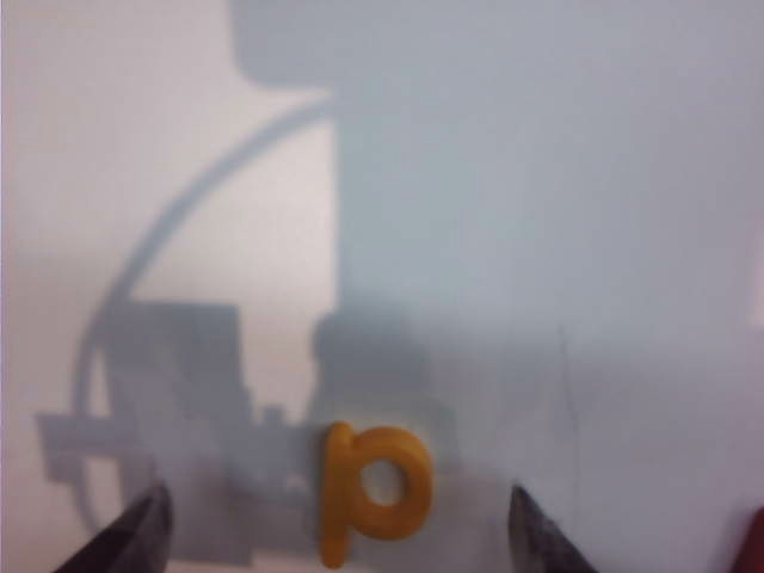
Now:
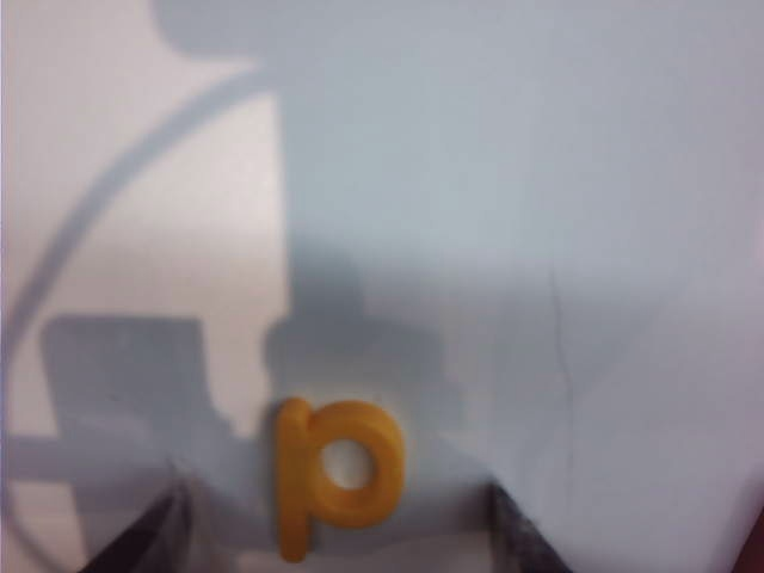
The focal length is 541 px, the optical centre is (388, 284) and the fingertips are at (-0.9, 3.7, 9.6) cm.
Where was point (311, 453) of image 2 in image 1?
[353, 471]
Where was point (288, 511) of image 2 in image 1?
[330, 522]
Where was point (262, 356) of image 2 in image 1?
[315, 384]
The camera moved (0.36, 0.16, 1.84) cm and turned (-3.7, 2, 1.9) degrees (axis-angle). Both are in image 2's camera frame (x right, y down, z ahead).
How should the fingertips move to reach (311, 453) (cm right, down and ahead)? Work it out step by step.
Match in image 1: (353, 471)
Lens distortion: small
Corrected for the turn = (353, 471) rotated by (3.7, -2, -1.9) degrees = (340, 434)
Parallax in x = 340 - 311 = 29 px
Pixels from centre = 340 - 388 = -48 px
Depth = (focal length · move right - pixels from centre · move ahead) / parallax = (541 · 0.36 - (-48) · 1.84) / 29 = (194.76 - (-88.32)) / 29 = 283.08 / 29 = 9.8 cm
Right of the camera = (x - centre x) · depth / focal length = (311 - 388) · 9.8 / 541 = -1.4 cm
Down from the camera = (y - centre y) · depth / focal length = (453 - 284) · 9.8 / 541 = 3.1 cm
Offset = (right, down, depth) - fingertips = (-1.4, 3.1, 9.8) - (-0.9, 3.7, 9.6) = (-0.5, -0.6, 0.2) cm
Would the fingertips close on that exact spot? maybe
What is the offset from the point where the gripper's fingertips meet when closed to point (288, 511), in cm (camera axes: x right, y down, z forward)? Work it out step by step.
Match in image 1: (330, 522)
Lens distortion: small
Corrected for the turn = (330, 522) rotated by (3.7, -2, -1.9) degrees = (320, 484)
Parallax in x = 320 - 288 = 32 px
Pixels from centre = 320 - 388 = -68 px
Depth = (focal length · move right - pixels from centre · move ahead) / parallax = (541 · 0.36 - (-68) · 1.84) / 32 = (194.76 - (-125.12)) / 32 = 319.88 / 32 = 10.0 cm
Right of the camera = (x - centre x) · depth / focal length = (288 - 388) · 10.0 / 541 = -1.8 cm
Down from the camera = (y - centre y) · depth / focal length = (511 - 284) · 10.0 / 541 = 4.2 cm
Offset = (right, down, depth) - fingertips = (-1.8, 4.2, 10.0) - (-0.9, 3.7, 9.6) = (-0.9, 0.5, 0.4) cm
Would the fingertips close on that exact spot? yes
